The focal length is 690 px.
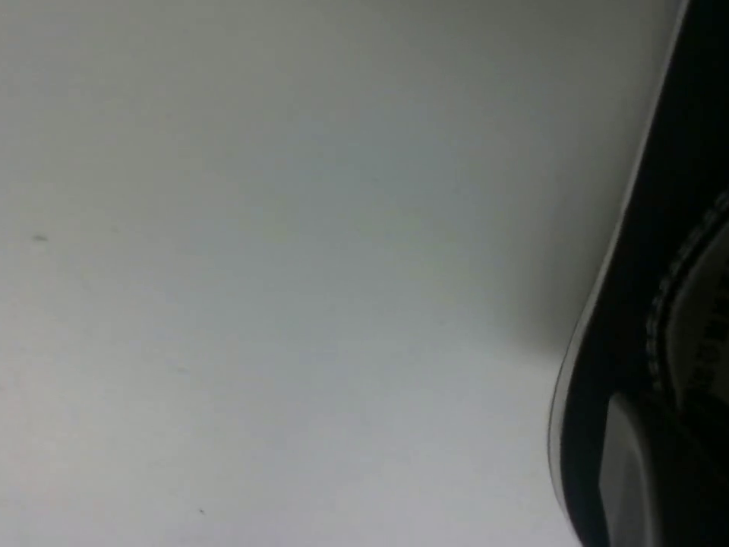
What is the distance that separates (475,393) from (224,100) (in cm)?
11.4

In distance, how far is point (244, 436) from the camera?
0.22 meters

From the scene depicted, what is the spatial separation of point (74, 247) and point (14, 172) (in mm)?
26

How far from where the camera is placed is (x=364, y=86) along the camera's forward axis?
0.19 meters

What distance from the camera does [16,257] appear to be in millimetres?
206

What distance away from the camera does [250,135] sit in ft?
0.64

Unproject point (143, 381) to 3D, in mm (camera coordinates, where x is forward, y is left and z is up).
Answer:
(214, 68, -33)

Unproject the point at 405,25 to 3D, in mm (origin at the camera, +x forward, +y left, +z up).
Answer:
(189, -11, 67)

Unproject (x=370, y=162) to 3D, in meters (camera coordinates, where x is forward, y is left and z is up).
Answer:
(0.197, -0.002, 0.032)

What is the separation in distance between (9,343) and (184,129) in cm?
8.5

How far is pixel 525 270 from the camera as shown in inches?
7.99

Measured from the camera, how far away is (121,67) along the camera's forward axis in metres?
0.19

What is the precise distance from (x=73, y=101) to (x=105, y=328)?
0.07 metres

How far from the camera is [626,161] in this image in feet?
0.63

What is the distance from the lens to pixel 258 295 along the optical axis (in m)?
0.21

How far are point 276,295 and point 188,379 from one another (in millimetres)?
39

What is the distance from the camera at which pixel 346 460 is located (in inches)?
8.61

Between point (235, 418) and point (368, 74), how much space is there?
11.1 cm
